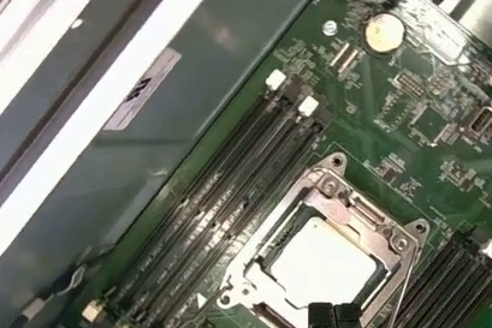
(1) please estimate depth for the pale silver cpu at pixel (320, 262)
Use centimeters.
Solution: 24.2 centimeters.
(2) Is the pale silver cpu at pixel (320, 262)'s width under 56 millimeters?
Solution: Yes
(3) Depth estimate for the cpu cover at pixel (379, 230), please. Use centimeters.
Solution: Roughly 24.8 centimeters from the viewpoint.
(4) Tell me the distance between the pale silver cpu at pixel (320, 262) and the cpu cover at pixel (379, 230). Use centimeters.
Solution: That's roughly 3.5 centimeters.
